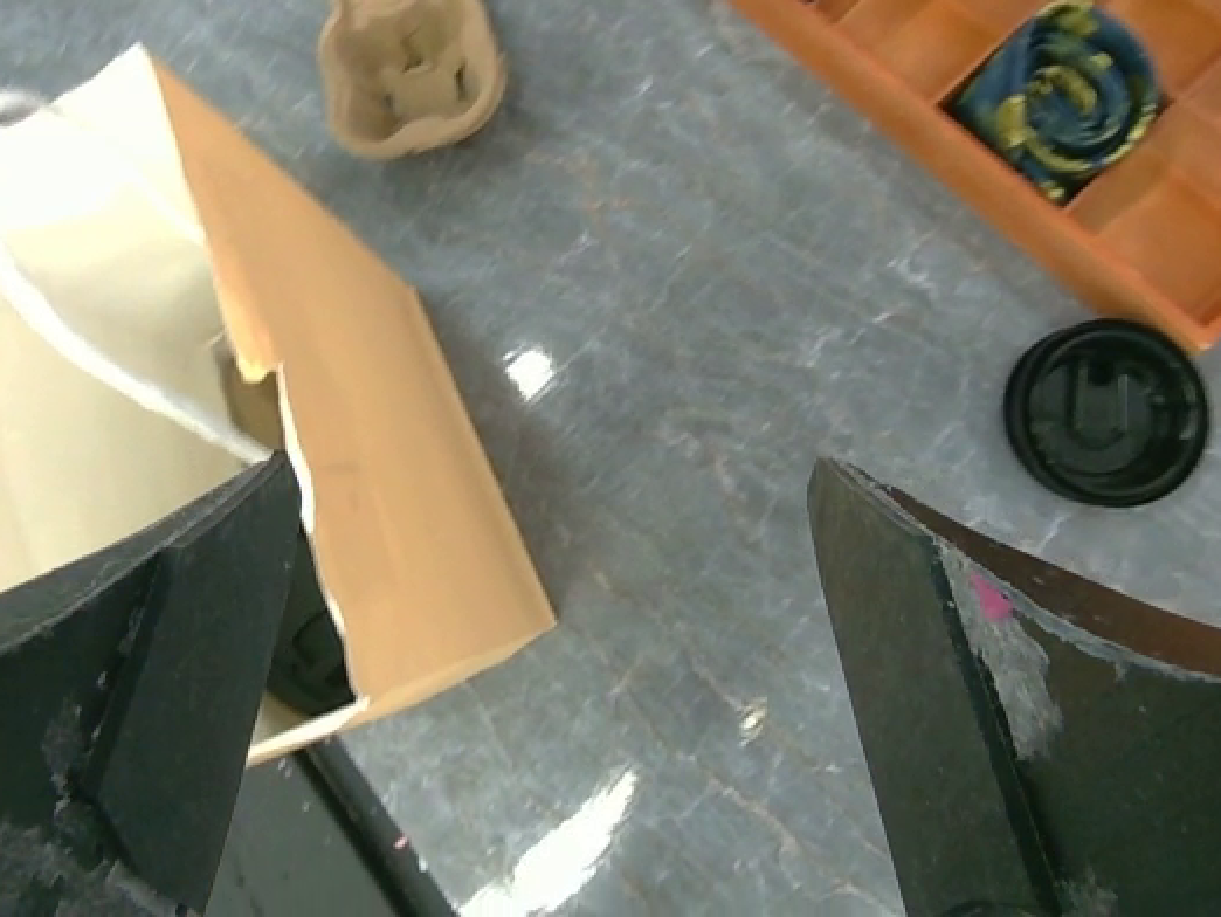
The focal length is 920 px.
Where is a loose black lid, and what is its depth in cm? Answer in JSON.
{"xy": [1105, 410], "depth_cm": 44.7}
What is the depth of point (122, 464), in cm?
38.2
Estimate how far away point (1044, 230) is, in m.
0.455
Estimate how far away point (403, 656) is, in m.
0.267
